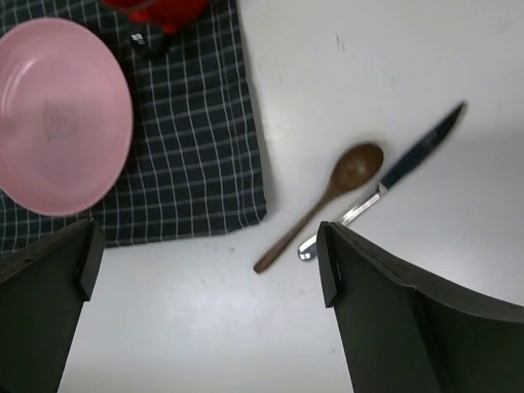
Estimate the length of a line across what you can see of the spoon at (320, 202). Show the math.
Actual size ≈ 15.9 cm
Endpoints: (254, 269), (377, 146)
Size in the image = √((377 - 254)² + (269 - 146)²) = 174 px
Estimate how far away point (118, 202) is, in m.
0.424
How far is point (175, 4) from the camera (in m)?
0.319
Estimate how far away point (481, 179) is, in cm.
32.2
